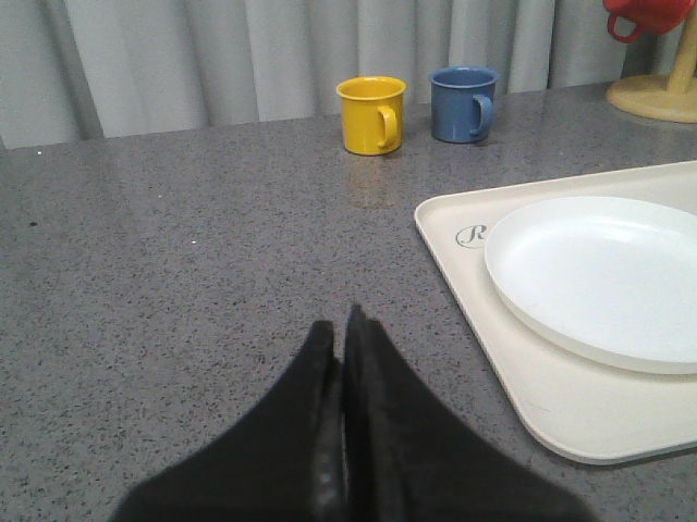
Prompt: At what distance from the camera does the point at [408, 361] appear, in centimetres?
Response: 32.6

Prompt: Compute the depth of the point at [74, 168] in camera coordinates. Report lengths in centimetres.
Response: 60.4

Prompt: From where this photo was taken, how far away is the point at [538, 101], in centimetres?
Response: 70.4

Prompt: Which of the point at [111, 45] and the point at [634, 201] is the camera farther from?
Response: point at [111, 45]

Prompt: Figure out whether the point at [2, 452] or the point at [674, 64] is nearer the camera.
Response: point at [2, 452]

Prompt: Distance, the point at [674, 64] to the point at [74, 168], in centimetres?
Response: 71.7

